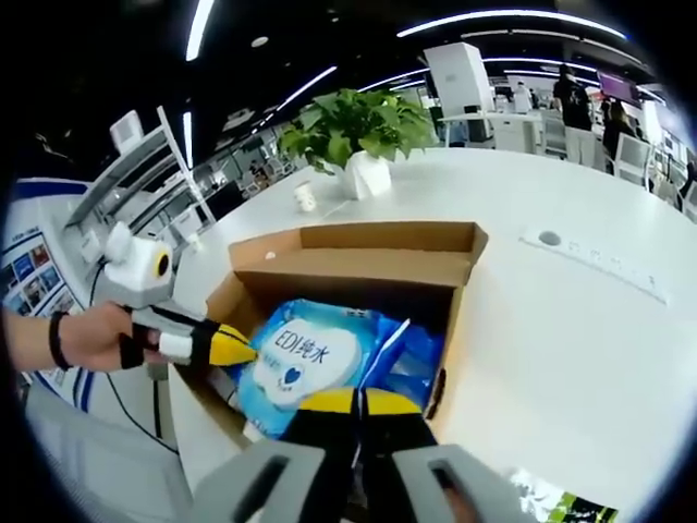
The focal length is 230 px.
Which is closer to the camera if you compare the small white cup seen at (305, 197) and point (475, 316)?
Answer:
Point (475, 316) is closer.
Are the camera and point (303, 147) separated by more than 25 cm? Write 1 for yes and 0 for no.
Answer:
1
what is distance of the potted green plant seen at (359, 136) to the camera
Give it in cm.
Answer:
Estimated at 44.0 cm.
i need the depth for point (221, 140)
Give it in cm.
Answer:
Its depth is about 413.3 cm.
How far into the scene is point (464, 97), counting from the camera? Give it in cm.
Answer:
That's 329.7 cm.
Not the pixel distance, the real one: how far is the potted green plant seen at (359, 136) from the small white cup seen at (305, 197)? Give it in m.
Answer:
It's about 0.257 m.
